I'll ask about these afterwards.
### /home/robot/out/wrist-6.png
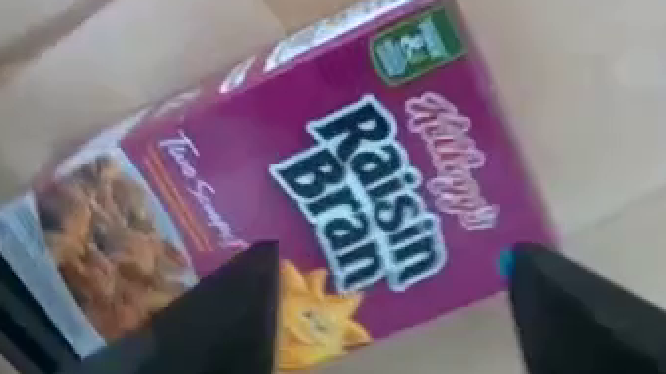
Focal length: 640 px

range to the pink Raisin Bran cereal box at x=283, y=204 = 6.1 in.
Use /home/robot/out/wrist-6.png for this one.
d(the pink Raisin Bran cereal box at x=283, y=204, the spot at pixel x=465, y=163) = 1.7 in.
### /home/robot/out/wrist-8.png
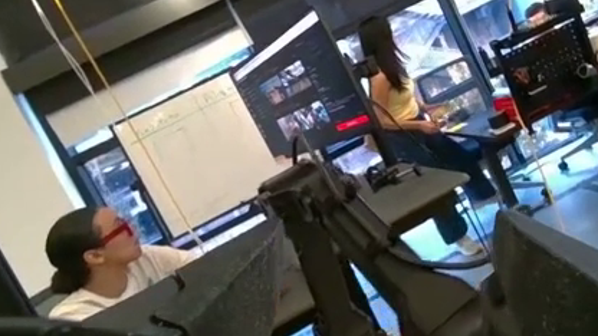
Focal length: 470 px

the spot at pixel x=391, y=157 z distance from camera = 55.4 in.
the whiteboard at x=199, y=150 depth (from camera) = 126.3 in.
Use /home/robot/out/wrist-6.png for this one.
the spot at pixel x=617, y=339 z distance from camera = 2.9 in.
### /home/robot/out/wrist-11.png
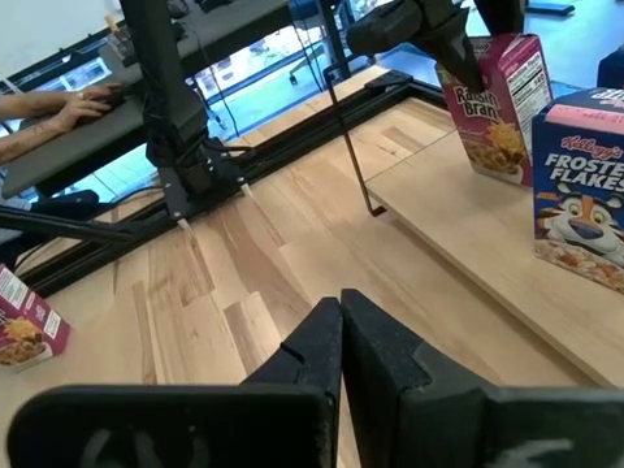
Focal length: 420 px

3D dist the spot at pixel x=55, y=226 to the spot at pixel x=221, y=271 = 10.0 in.
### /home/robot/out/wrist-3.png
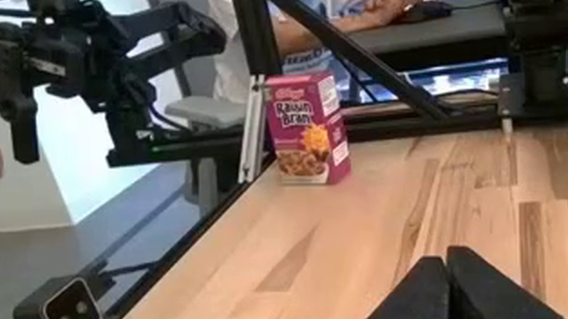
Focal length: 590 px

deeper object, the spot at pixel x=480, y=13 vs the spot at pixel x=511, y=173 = The spot at pixel x=480, y=13.
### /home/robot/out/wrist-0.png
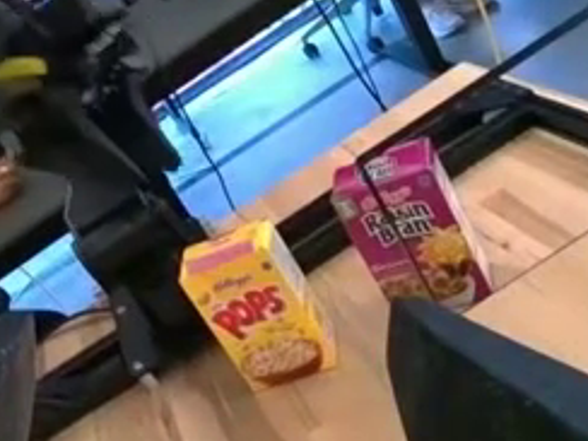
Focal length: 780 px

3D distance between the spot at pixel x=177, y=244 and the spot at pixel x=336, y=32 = 110.7 in.
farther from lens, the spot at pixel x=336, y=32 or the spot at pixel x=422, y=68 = The spot at pixel x=336, y=32.
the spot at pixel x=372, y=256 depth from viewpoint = 23.7 in.
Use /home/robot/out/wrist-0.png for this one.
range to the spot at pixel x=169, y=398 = 26.8 in.
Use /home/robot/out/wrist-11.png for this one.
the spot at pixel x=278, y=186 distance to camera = 24.7 in.
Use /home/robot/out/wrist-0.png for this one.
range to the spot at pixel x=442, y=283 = 23.5 in.
